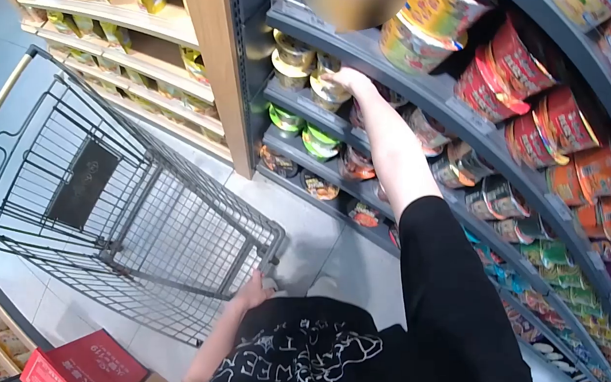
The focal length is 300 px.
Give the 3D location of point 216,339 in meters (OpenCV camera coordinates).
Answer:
(-0.144, 0.250, 0.446)

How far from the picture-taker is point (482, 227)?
0.793 metres

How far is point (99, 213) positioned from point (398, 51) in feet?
2.950

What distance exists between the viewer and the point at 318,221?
4.586ft

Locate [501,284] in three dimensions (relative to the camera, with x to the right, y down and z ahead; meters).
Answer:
(0.885, 0.371, 1.069)

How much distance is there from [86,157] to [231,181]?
766mm

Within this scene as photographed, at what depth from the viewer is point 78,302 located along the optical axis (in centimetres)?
106.7

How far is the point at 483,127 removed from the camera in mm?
485

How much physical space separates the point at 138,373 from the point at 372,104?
136.8cm

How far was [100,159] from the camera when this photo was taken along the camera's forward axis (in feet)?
2.317

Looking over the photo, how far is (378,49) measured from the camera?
1.607 feet

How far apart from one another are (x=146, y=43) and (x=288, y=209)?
942 millimetres

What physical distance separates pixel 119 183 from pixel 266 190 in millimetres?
715

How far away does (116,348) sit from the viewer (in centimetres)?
105.0

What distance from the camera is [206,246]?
0.890m

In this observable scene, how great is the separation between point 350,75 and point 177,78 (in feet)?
1.618

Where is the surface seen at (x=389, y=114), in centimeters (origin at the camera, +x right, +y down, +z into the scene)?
(12.0, -10.7, 40.3)

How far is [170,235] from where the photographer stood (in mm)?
887
